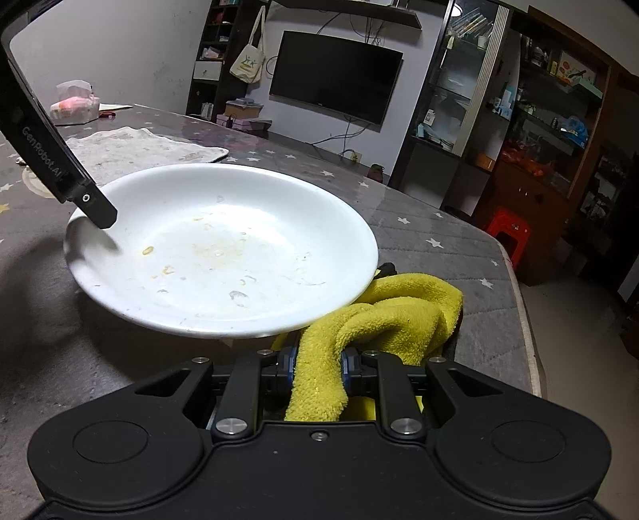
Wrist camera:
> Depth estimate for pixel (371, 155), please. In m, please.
2.21 m
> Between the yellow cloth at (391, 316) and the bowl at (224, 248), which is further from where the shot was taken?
the bowl
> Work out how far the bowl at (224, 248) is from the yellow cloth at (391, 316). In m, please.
0.15 m
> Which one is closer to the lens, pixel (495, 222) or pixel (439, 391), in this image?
pixel (439, 391)
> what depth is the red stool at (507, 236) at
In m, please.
1.70 m
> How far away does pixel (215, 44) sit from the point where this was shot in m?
1.97 m
